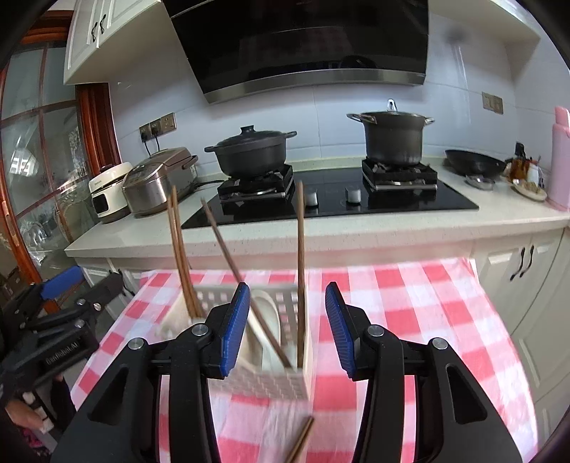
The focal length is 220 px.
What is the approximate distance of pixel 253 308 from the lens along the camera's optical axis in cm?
22.3

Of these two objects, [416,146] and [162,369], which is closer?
[162,369]

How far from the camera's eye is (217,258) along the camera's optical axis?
19.61 inches

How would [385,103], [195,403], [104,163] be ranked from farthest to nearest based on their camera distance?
[104,163] > [385,103] > [195,403]

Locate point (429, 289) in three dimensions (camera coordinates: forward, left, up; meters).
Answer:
(0.353, -0.278, -0.106)

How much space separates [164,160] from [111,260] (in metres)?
0.421

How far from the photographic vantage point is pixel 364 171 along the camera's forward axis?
0.689 m

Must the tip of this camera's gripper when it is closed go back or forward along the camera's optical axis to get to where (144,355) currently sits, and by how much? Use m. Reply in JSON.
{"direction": "back", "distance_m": 0.070}

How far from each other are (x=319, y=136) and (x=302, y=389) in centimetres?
91.0

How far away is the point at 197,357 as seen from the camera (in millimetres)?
64

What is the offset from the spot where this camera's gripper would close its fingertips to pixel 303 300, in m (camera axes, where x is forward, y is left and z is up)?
(0.086, -0.016, -0.029)

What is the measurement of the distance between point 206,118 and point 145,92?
0.448m

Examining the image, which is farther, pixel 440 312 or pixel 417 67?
pixel 417 67

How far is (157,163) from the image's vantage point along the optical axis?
678 mm

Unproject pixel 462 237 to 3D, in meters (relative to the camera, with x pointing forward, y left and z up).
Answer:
(0.372, -0.388, -0.005)

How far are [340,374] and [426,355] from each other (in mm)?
242

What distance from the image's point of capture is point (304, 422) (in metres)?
0.199

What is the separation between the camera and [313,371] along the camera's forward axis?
0.874 feet

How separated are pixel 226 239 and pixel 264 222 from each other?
0.097 metres

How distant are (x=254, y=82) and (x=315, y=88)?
0.255 m

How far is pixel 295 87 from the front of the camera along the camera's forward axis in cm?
77.7

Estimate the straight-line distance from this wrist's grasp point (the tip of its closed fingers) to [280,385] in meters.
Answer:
0.141

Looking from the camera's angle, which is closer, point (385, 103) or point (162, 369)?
point (162, 369)

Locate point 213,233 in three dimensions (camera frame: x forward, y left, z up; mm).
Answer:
(496, 169, 5)

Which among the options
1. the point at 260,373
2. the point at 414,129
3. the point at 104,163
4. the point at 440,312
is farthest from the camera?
the point at 104,163

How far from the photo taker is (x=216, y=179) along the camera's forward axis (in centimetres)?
98.4

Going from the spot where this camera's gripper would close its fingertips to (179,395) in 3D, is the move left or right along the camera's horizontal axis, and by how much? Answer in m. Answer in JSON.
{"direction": "left", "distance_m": 0.033}
